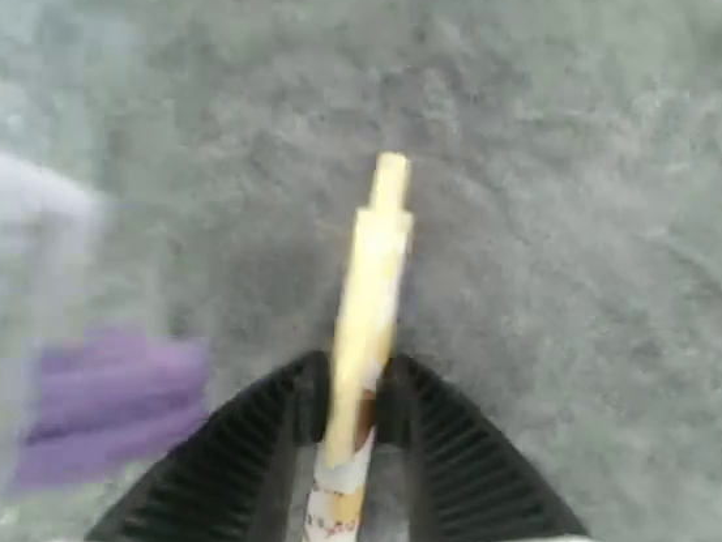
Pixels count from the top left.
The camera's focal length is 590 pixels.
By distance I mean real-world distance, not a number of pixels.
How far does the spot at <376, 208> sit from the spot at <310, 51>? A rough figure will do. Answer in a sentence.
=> The vector from the spot at <310, 51> to the spot at <376, 208> has a length of 35 mm.
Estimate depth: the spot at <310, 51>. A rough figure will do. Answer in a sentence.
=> The camera is separated from the spot at <310, 51> by 121 mm.
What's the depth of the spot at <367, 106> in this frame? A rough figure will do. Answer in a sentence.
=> From where the picture was taken, the spot at <367, 106> is about 120 mm away.
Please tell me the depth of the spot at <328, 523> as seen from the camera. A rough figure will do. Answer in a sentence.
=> From where the picture was taken, the spot at <328, 523> is about 114 mm away.
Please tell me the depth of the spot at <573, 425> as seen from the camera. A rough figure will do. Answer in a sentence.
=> The camera depth at the spot at <573, 425> is 118 mm.
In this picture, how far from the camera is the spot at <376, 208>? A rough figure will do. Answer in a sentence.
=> The spot at <376, 208> is at a depth of 116 mm.
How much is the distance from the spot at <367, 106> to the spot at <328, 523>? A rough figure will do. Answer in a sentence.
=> The spot at <367, 106> and the spot at <328, 523> are 83 mm apart.
